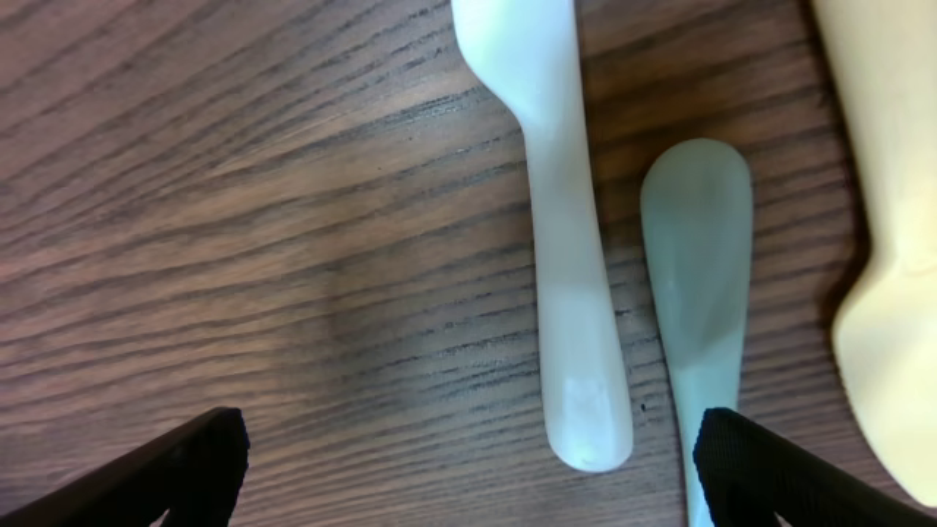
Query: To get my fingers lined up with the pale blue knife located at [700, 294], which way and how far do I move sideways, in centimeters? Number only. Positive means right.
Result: +5
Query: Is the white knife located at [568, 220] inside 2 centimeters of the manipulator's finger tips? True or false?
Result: false
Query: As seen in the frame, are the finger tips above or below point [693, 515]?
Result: above
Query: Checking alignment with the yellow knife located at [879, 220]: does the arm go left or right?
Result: right
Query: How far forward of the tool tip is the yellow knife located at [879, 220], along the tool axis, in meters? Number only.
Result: 0.02
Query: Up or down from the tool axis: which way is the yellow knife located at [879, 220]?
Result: up
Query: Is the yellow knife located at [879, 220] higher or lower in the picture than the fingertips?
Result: higher
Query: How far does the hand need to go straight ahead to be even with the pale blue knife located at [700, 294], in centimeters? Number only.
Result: 2
